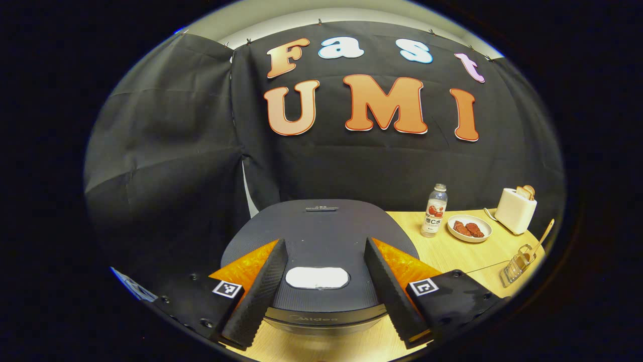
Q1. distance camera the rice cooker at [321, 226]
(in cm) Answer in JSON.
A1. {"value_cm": 20.3}

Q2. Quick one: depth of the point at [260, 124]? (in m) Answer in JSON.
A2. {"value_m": 0.830}

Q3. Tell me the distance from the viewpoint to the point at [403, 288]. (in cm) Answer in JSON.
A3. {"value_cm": 6.7}

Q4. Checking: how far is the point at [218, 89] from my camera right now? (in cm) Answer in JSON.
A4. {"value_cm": 67.7}

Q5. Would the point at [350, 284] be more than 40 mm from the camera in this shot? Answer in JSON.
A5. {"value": true}

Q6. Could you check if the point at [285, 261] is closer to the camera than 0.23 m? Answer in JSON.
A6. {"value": true}

